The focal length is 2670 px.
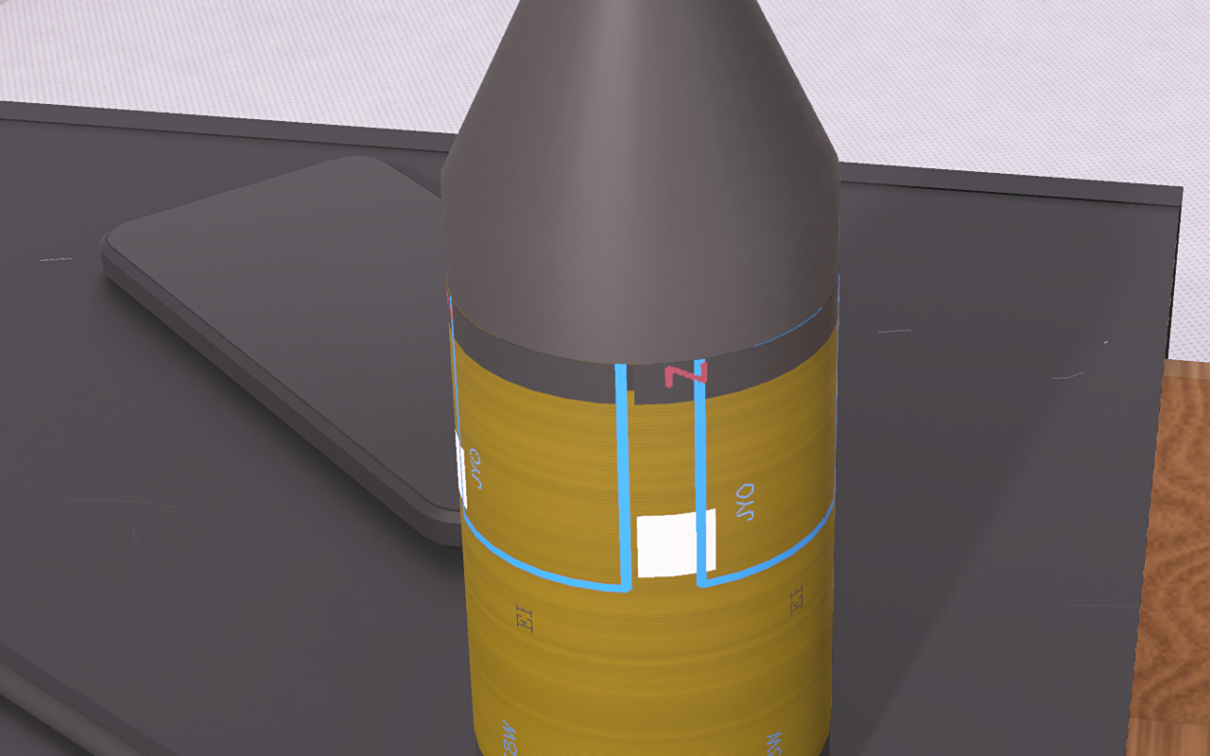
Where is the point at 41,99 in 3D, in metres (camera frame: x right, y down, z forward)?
(-0.821, -0.405, 3.883)

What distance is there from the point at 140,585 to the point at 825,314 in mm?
166

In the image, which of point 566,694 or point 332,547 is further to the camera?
point 332,547

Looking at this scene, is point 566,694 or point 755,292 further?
point 566,694

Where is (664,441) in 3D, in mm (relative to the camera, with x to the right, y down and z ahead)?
(8, 9, 363)

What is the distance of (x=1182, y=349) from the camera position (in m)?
3.151

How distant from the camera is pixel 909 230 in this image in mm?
598

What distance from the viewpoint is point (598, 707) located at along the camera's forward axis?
15.20 inches

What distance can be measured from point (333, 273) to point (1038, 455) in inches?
6.16

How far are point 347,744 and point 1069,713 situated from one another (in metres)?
0.120

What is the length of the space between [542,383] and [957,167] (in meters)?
3.287

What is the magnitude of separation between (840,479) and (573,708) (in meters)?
0.132

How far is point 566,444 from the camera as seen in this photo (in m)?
0.365

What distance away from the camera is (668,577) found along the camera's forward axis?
374 mm

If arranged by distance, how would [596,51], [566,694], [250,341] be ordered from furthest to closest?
[250,341]
[566,694]
[596,51]

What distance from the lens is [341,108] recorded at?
12.559 ft

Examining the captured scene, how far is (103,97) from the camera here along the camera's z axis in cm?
388.3

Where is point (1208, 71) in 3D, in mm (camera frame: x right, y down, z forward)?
(874, -444, 3862)

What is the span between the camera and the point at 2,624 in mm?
472

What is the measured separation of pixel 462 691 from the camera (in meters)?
0.451

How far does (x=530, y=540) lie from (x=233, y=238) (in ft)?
0.741

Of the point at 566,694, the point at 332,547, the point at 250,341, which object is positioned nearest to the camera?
the point at 566,694
